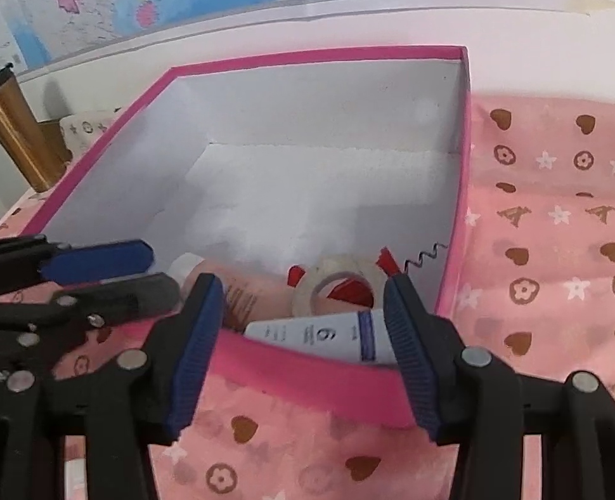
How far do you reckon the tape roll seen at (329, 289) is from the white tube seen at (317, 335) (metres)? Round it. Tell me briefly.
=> Close to 0.04 m.
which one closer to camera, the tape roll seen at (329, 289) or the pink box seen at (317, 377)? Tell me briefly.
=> The pink box is in front.
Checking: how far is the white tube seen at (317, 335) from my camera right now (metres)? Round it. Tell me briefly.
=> The depth is 0.20 m.
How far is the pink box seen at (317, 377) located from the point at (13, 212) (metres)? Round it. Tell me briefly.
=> Around 0.55 m, point to point.
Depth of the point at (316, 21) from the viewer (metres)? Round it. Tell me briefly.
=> About 0.30 m.
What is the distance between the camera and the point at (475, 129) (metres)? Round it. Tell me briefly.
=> 0.30 m.
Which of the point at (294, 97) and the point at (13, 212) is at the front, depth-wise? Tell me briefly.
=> I'd say the point at (294, 97).
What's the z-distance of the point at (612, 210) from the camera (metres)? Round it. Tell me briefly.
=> Close to 0.24 m.
